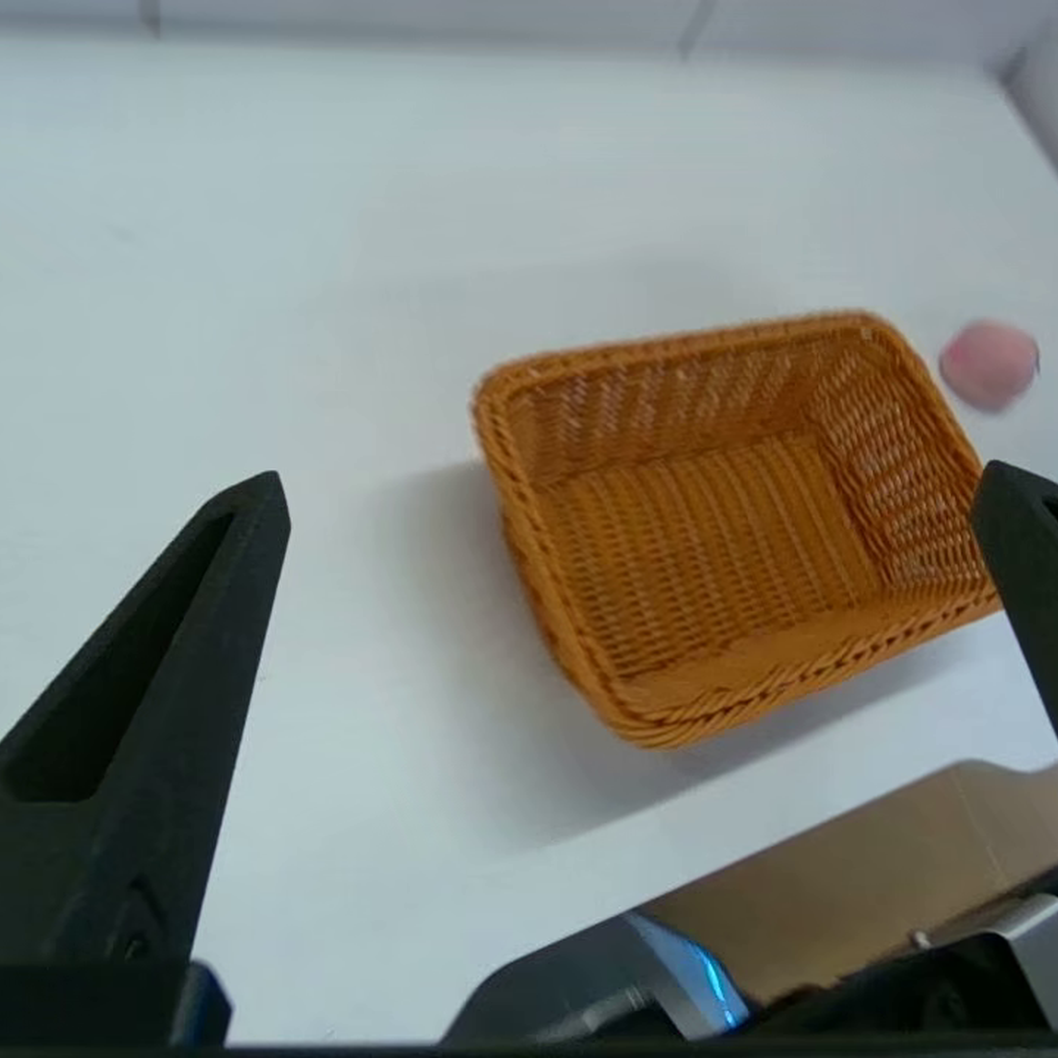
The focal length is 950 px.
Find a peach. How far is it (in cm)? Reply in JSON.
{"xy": [991, 365], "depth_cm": 70.4}
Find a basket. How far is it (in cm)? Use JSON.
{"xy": [720, 513], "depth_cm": 57.8}
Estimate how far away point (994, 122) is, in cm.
94.5
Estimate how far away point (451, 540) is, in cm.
51.1
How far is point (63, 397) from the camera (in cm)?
46.2
